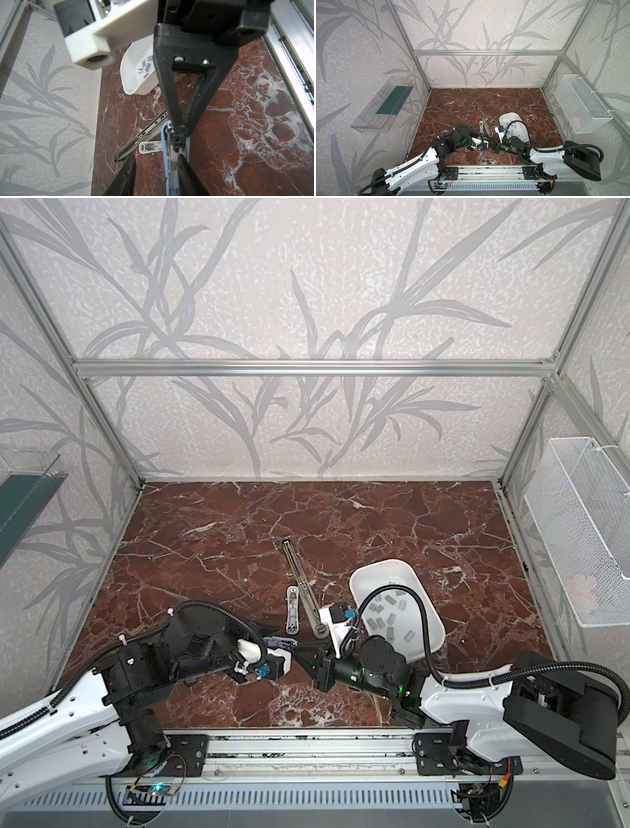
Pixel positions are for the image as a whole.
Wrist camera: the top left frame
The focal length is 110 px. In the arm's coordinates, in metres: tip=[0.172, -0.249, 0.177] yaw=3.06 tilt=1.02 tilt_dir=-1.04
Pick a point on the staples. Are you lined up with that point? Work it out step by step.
Staples: at (148, 67)
Where the gripper would land if lowered straight down: (167, 158)
Gap right in the image ≈ -0.175 m
Gap up in the image ≈ 0.230 m
Image right, in the arm's axes = (cos(yaw), sin(yaw)) = (cos(3.06), sin(3.06)) = (-0.997, 0.082)
Image up, in the arm's axes = (-sin(yaw), cos(yaw)) = (-0.082, -0.997)
Move = gap right × image right + gap up × image up = -0.175 × (-0.997, 0.082) + 0.230 × (-0.082, -0.997) = (0.156, -0.244) m
Goal = tip + move = (0.172, -0.249) + (0.156, -0.244) = (0.328, -0.493) m
Distance to move = √(0.156² + (-0.244)²) = 0.290 m
Lined up (within 0.02 m)? 0.290 ≥ 0.02, so no
